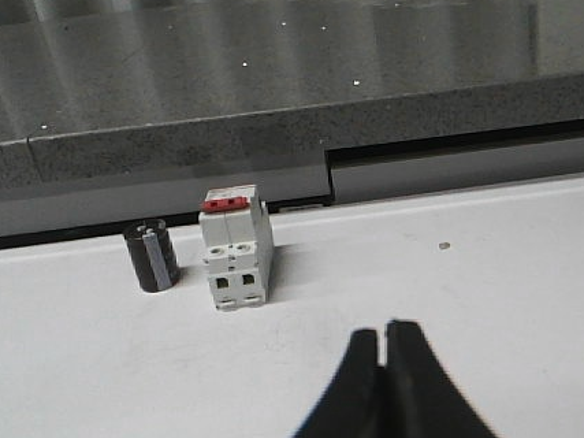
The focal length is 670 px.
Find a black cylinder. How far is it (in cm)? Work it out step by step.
Position in the image: (148, 242)
Endpoints: (141, 220), (164, 289)
Size in the image = sqrt((164 - 141)^2 + (289 - 220)^2) = 73 px
True size ≈ 5.2 cm
Distance = focal length * true size / size in the image = 670 * 5.2 / 73 = 47.7 cm
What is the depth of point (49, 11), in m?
1.076
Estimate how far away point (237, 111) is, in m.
0.536
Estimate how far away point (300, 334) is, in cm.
42.7
